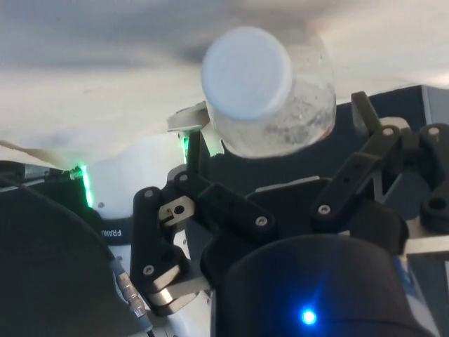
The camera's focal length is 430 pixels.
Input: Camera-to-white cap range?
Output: ~151 mm
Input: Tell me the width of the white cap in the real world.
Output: ~32 mm
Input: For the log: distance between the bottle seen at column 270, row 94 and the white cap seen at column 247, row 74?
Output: ~11 mm
